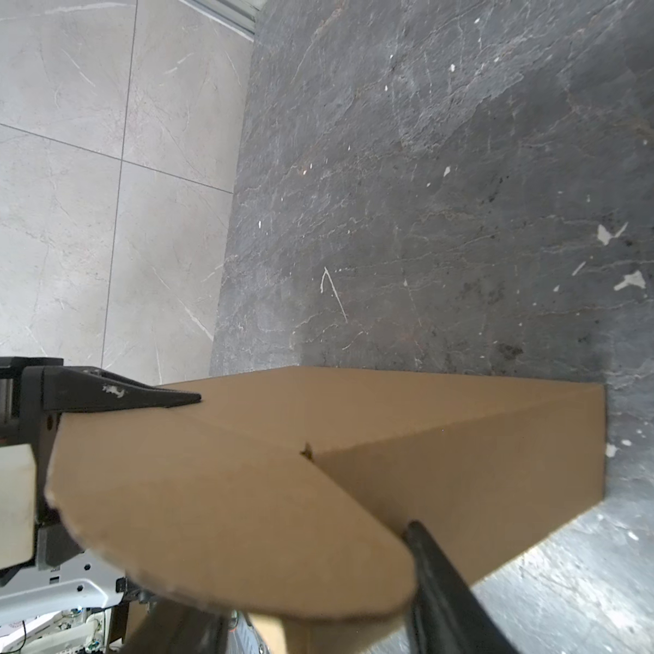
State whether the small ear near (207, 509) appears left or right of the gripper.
Left

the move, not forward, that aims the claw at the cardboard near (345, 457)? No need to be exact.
Right 1 cm, up 2 cm

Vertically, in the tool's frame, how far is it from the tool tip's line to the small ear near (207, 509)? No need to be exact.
Up 2 cm

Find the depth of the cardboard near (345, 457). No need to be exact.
Around 9 cm

